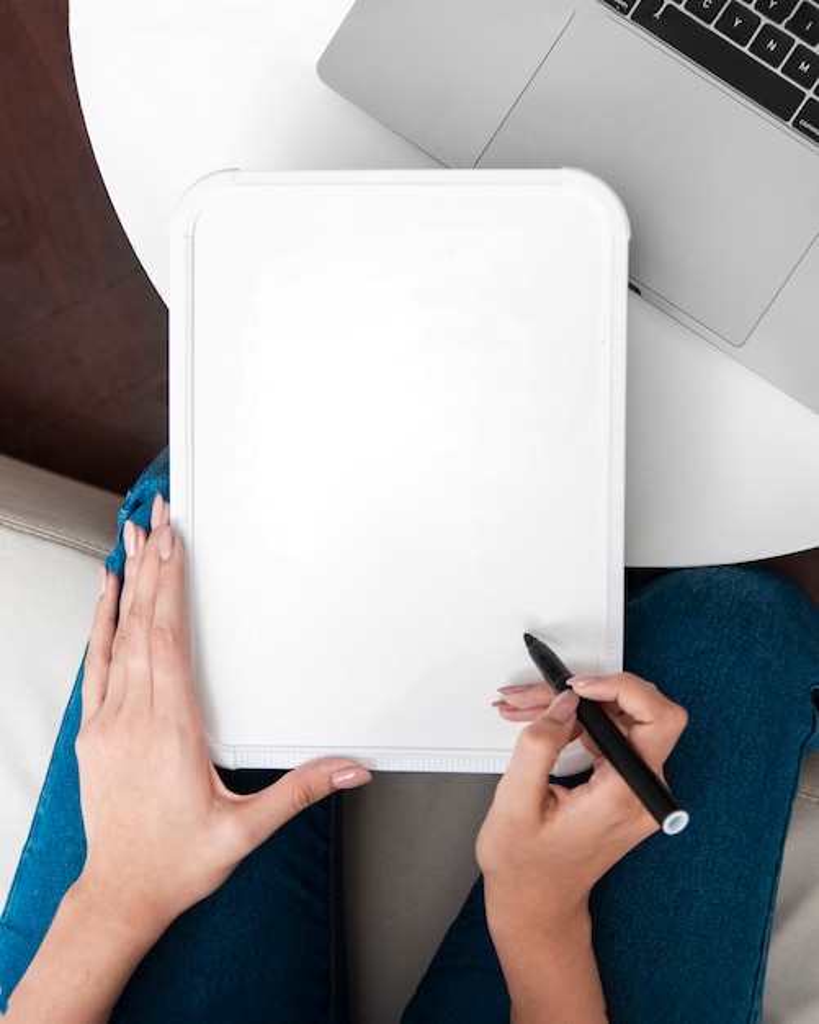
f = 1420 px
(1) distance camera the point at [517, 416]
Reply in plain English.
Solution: Approximately 66.4 centimetres.
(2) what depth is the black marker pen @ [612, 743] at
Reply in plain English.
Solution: Roughly 61.7 centimetres.
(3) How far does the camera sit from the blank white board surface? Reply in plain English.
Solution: That's 66.9 centimetres.
